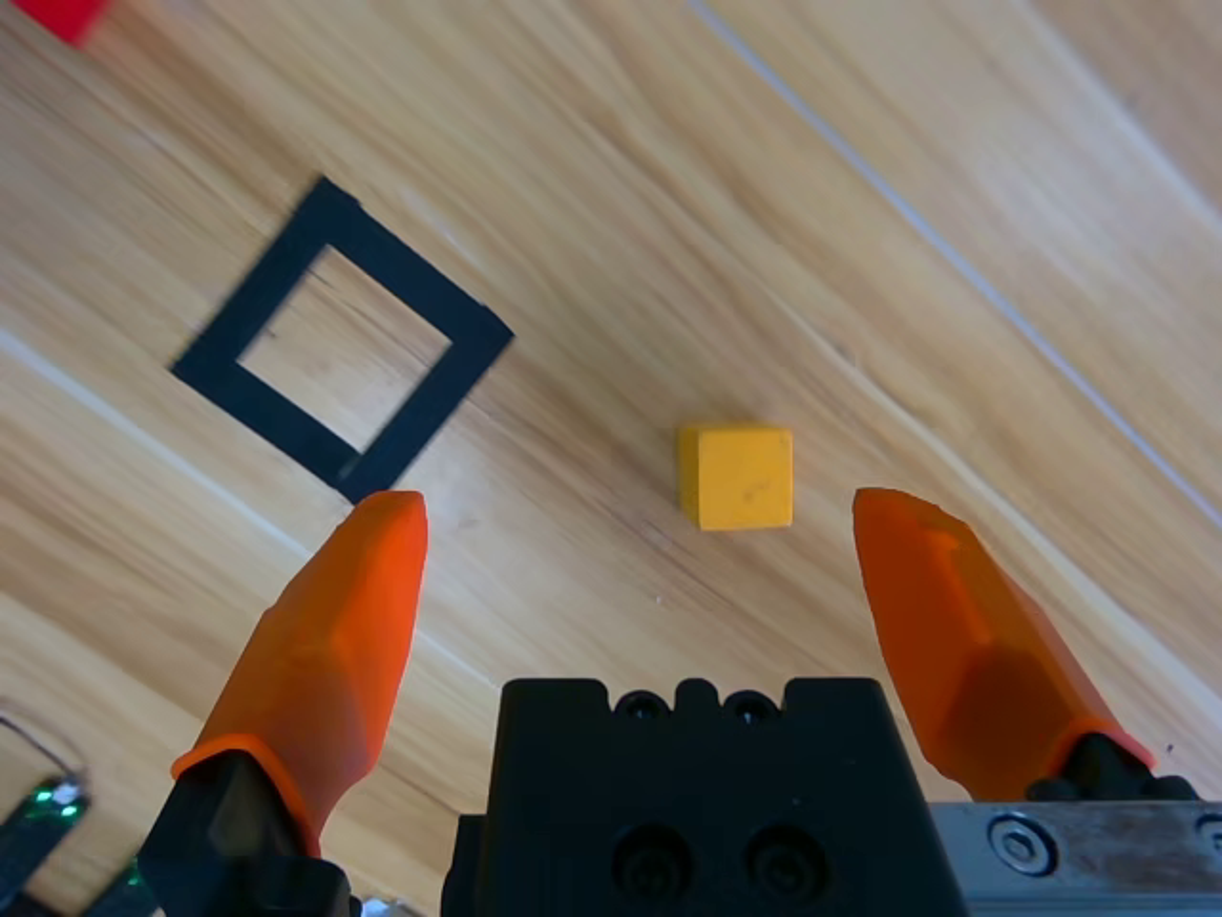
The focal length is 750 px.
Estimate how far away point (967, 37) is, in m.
0.327
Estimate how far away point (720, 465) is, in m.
0.303
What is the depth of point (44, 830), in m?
0.317
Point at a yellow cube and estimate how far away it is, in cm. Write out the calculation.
Location: (736, 469)
Edges: (680, 477), (791, 477)
Apparent span = 791 - 680 = 111 px
True span ~ 4.6 cm
Distance = focal length * true span / apparent span = 750 * 4.6 / 111 = 31.1 cm
